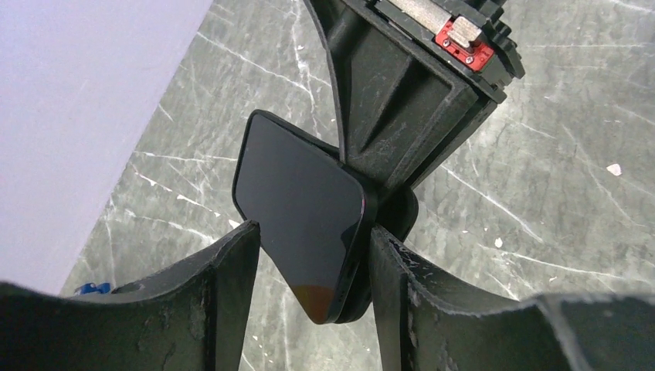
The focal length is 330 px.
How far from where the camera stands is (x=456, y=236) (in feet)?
0.996

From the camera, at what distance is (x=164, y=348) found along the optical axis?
0.063 meters

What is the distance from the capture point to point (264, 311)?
0.365 metres

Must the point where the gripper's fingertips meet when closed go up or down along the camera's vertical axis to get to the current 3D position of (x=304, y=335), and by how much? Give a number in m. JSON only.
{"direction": "down", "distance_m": 0.132}

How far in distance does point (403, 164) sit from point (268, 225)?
0.331 ft

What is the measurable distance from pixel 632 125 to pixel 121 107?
2.145ft

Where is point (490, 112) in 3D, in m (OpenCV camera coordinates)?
(0.076, -0.035, 0.153)

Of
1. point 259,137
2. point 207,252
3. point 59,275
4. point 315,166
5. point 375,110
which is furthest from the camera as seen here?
point 59,275

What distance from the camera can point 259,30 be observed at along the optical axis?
525 millimetres

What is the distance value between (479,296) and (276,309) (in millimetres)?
321

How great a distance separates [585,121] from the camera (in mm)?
287

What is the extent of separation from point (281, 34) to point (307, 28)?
45mm

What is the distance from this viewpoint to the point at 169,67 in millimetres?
588

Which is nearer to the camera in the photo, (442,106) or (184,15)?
(442,106)

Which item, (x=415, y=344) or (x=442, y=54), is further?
(x=442, y=54)

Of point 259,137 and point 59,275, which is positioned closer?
point 259,137

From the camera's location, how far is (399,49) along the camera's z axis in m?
0.130

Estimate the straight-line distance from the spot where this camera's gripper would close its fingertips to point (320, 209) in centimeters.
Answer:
1.6

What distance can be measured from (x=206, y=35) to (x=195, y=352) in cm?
62.5

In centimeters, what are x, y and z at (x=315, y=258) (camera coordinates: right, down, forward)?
(-0.5, 3.5, 16.3)

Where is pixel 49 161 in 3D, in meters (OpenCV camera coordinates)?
(-0.409, -0.038, 0.487)

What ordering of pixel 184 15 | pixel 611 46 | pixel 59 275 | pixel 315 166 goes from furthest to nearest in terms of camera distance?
pixel 184 15 → pixel 59 275 → pixel 611 46 → pixel 315 166

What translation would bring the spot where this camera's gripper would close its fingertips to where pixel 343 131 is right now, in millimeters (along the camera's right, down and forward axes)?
(14, -43, 4)

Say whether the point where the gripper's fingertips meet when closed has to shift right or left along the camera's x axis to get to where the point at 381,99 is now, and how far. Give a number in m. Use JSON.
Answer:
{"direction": "right", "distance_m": 0.029}

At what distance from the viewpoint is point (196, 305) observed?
3.04 inches

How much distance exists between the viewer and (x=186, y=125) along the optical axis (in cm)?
53.0

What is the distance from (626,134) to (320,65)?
33.1 centimetres
